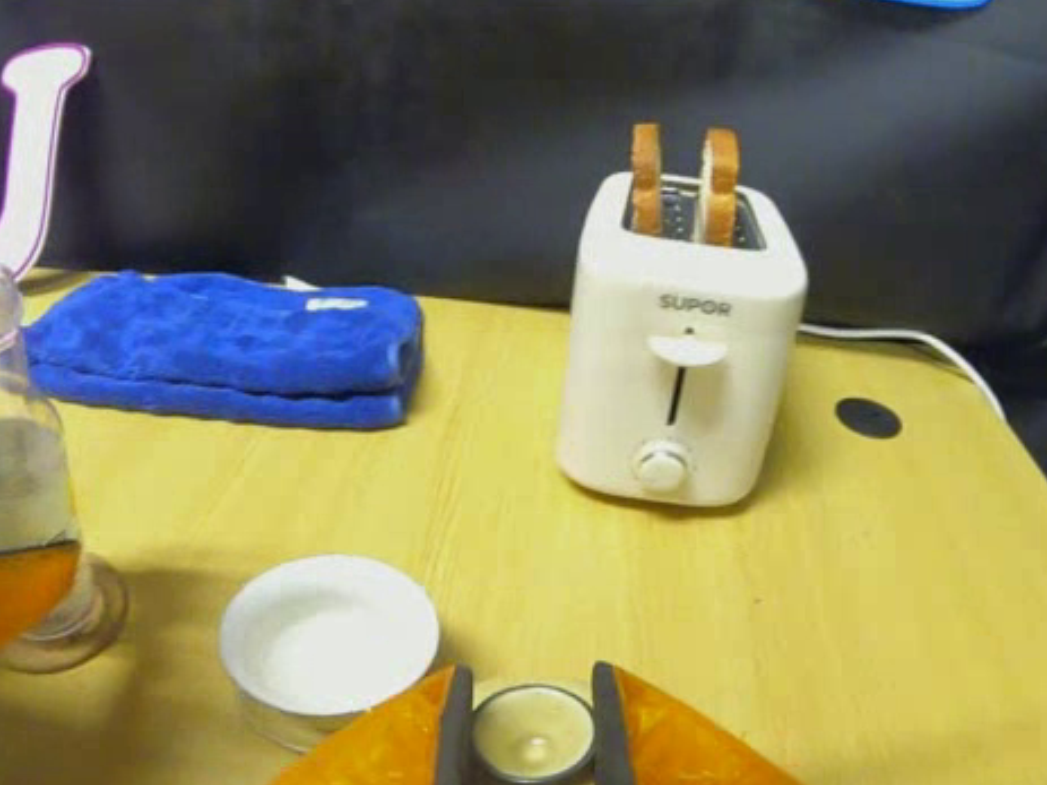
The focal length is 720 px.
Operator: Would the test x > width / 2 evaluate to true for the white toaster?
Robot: yes
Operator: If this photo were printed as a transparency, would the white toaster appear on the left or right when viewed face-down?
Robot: left
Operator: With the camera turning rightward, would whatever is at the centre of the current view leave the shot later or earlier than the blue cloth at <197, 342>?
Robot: later
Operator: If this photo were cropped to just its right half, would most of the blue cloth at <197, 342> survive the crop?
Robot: no
